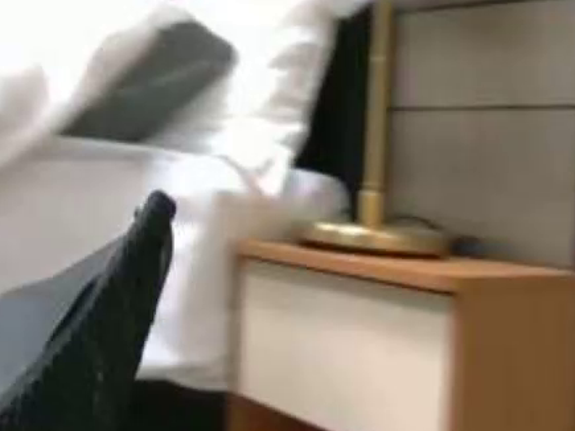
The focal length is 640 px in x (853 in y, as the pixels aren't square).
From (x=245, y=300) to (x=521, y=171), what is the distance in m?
0.434

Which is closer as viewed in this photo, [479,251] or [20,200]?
[20,200]

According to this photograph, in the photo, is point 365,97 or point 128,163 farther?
point 365,97

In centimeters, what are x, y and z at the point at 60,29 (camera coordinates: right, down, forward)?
(-23.9, -14.9, 75.1)

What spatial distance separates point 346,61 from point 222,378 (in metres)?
0.478

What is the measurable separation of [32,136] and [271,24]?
1.480 ft

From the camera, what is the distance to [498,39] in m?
0.973

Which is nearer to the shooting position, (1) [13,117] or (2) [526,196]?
(1) [13,117]

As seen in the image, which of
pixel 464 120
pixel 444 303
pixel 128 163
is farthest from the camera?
pixel 464 120

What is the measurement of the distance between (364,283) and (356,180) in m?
0.402

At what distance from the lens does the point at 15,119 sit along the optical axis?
67.9 cm

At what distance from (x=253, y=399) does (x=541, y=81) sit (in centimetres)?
54.9

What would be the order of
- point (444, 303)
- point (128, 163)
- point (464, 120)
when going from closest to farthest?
point (444, 303)
point (128, 163)
point (464, 120)

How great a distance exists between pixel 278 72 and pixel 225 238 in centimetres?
25.0

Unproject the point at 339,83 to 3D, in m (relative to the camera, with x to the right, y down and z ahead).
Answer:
(0.094, -0.174, 1.148)

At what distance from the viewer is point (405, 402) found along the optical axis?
68.7 centimetres

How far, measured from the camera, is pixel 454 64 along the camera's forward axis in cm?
103.1

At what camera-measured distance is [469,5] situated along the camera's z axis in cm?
101.2

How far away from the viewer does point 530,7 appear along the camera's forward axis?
93.6cm

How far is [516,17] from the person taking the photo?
0.954 m

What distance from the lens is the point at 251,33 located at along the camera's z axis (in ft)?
3.404

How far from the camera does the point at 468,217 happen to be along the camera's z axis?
1.004m

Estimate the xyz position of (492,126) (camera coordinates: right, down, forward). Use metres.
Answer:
(0.321, -0.106, 0.979)
